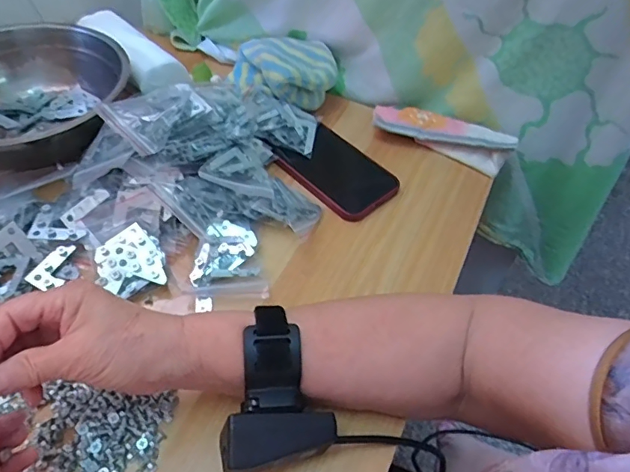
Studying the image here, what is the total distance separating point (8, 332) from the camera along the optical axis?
0.848 feet

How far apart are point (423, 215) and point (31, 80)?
0.475 m

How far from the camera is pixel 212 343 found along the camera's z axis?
0.938 ft

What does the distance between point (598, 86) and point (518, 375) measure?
33.2 cm

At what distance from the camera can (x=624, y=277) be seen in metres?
1.343

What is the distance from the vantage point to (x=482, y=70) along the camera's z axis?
1.697 feet

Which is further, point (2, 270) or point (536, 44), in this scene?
point (536, 44)

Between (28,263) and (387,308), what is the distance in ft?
1.004

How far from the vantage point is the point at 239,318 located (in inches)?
12.02

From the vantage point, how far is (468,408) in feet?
1.073

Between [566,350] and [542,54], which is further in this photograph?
[542,54]

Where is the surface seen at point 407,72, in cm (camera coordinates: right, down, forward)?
(10.5, -18.5, 53.6)

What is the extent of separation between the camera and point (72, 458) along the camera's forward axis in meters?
0.309

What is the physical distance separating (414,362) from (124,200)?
0.947ft

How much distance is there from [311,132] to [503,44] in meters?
0.214

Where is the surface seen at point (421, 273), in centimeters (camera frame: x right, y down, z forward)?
(9.7, 3.4, 43.5)

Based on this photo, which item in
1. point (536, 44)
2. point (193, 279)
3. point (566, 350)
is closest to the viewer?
point (566, 350)

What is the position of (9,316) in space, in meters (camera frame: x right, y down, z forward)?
(-0.169, 0.045, 0.258)

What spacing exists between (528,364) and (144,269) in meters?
0.293

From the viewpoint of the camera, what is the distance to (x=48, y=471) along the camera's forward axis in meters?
0.304

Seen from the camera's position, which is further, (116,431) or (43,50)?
(43,50)

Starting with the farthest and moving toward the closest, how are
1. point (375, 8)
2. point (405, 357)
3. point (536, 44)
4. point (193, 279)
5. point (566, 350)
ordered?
point (375, 8) → point (536, 44) → point (193, 279) → point (405, 357) → point (566, 350)

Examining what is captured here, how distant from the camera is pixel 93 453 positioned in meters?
0.310
